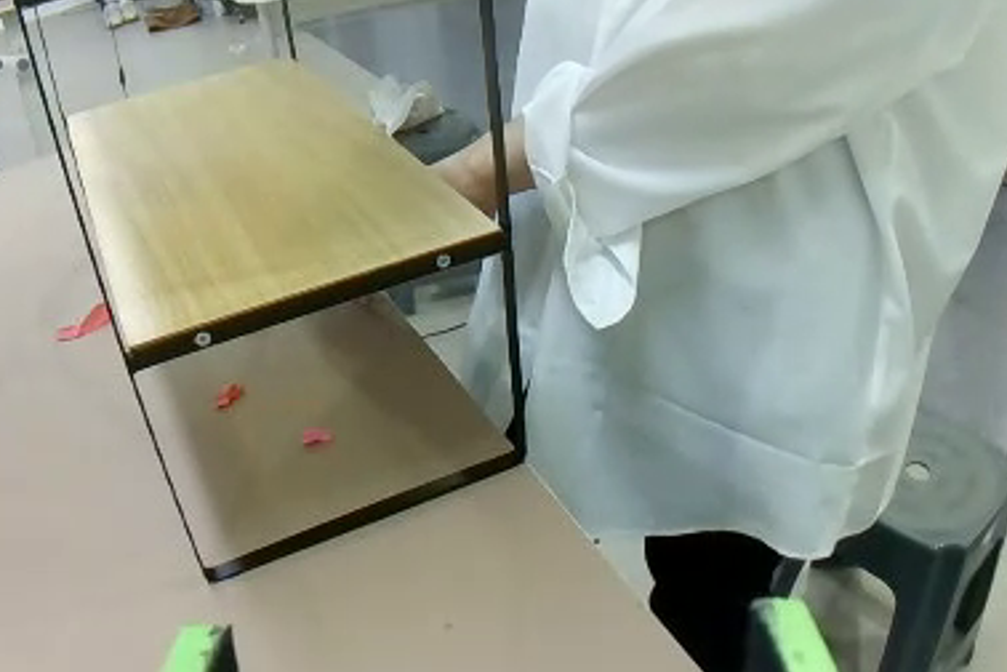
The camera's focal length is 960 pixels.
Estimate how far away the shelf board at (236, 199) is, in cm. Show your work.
True size ≈ 19.9 cm
Edge pixels: (93, 246), (400, 147)
Size in pixels = √((400 - 93)² + (246 - 147)²) = 323 px
Distance = focal length · true size / size in pixels = 960 · 19.9 / 323 = 59.1 cm
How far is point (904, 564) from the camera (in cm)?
108.2
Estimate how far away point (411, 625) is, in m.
0.491
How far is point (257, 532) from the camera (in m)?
0.560
